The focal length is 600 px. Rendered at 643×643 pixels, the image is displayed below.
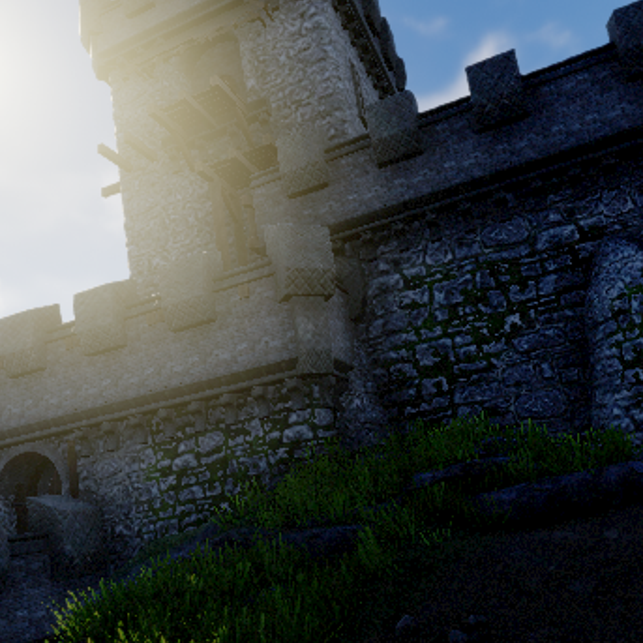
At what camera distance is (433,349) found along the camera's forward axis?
17.4m

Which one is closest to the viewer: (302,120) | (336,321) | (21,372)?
(336,321)

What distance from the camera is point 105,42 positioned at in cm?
2732

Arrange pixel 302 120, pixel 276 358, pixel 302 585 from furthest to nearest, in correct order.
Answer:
1. pixel 302 120
2. pixel 276 358
3. pixel 302 585

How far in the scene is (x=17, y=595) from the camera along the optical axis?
14014 millimetres

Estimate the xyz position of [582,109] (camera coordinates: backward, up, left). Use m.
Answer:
(-16.88, 5.56, -7.05)

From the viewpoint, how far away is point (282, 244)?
1557 cm

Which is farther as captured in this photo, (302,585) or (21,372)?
(21,372)

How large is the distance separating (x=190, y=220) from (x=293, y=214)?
6.16 meters

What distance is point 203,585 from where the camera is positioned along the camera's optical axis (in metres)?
8.77

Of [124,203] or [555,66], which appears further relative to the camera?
[124,203]

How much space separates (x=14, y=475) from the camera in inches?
766

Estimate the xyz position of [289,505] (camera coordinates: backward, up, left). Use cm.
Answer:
(-1232, -393, 67)

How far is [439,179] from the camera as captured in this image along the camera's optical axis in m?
18.0

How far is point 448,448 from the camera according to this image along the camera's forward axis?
11.3 m

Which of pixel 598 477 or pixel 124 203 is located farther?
pixel 124 203

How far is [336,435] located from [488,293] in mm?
5921

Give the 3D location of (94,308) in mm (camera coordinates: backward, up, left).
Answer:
(-17649, 255, 6432)

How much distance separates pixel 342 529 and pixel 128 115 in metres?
21.6

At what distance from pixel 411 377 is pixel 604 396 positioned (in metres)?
5.28

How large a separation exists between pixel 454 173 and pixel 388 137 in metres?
2.21

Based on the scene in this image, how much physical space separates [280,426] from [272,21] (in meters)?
16.5

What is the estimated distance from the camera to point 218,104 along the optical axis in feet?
76.9
